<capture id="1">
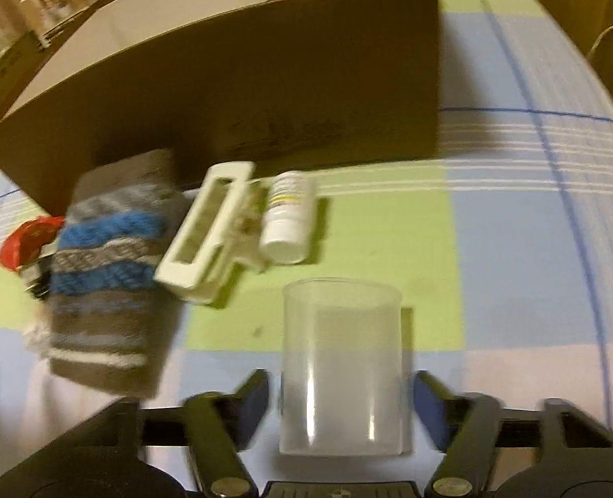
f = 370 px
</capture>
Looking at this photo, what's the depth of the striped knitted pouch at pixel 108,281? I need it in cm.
Approx. 19.2 cm
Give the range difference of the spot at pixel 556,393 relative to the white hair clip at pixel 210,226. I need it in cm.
Approx. -7.4 cm
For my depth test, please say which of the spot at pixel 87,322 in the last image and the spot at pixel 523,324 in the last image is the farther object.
The spot at pixel 87,322 in the last image
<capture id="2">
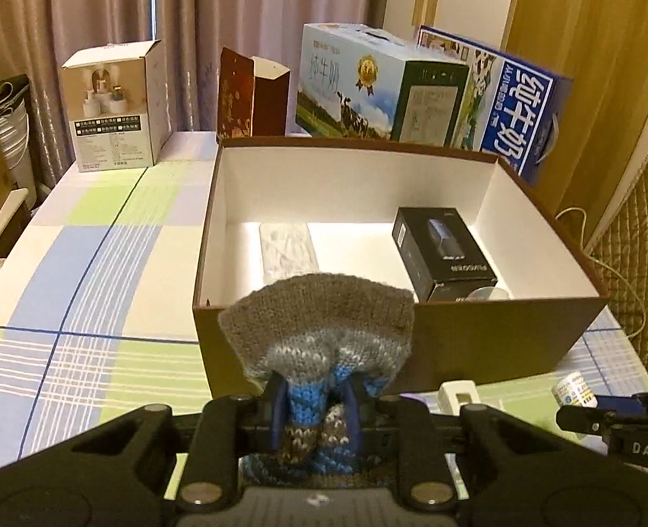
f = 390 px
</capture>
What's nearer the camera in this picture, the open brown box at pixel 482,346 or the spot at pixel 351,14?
The open brown box at pixel 482,346
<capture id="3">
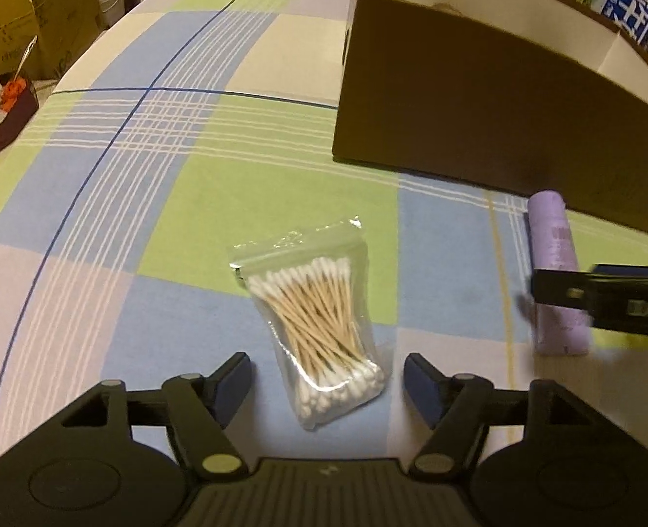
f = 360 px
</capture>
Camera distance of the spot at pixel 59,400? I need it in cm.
Approx. 14.4 cm
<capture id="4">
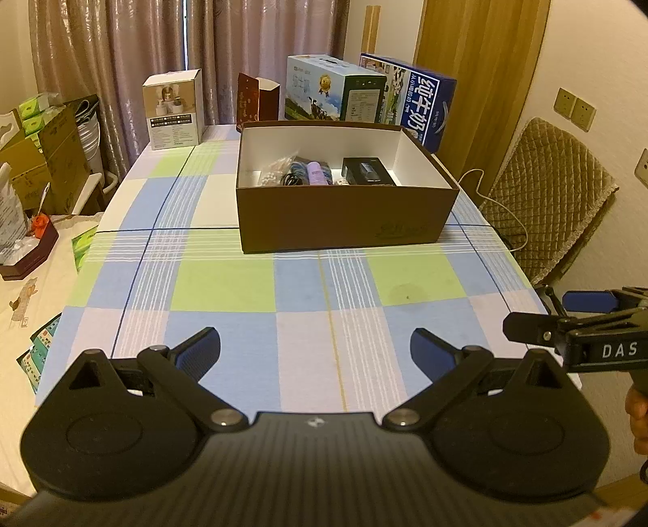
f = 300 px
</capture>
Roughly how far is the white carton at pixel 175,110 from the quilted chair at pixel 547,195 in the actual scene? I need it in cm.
Approx. 110.0 cm
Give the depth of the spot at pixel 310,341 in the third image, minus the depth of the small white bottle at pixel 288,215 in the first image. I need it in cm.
-4.5 cm
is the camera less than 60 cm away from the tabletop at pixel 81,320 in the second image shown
Yes
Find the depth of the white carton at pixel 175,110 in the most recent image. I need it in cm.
Approx. 60.2 cm
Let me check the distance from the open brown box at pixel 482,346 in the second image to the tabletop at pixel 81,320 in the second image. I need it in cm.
Approx. 37.3 cm
